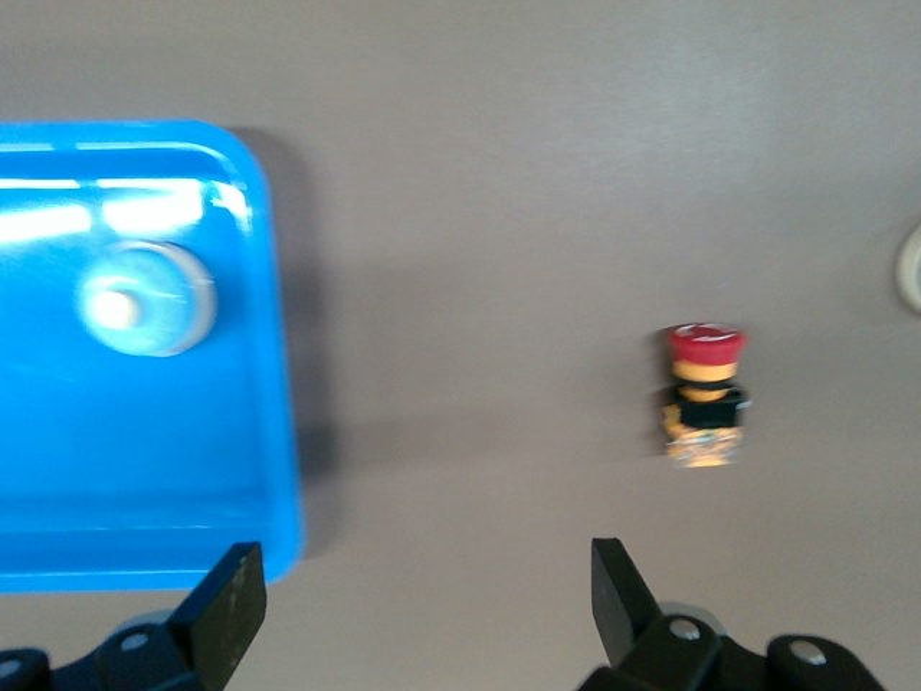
The red push button at (704,395): how far in front of the fingers, along the direction the hand points (centimeters)? No need to be exact. Tell me briefly.
14 centimeters forward.
Sideways and up-down adjustment to point the claw at the red push button at (704,395) (centimeters)? No need to be exact. Answer in a sentence.
Move 14 centimeters right and 2 centimeters up.
Would the blue-and-white bell at (144,301) remain out ahead of the end effector after it moves 6.9 centimeters forward? Return a boolean.
True
Need the left-right offset of the blue tray at (87,488) wrt the fingertips. (in centimeters) No need to be exact. Tell me briefly.
About 22 centimeters left, I think.
vertical gripper-frame offset to the blue-and-white bell at (144,301) (centimeters)? No need to be exact. Answer in a sentence.
Go 7 centimeters up.
